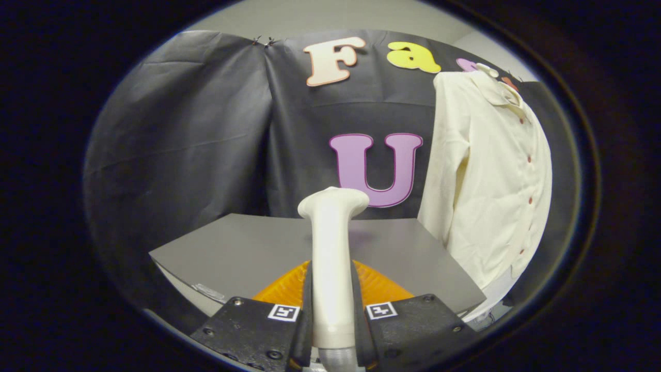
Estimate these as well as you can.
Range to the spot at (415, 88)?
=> It's 457mm away.
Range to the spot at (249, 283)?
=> It's 156mm away.
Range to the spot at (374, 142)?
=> It's 549mm away.
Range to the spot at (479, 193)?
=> It's 197mm away.
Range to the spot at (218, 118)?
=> It's 380mm away.
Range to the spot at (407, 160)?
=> It's 540mm away.
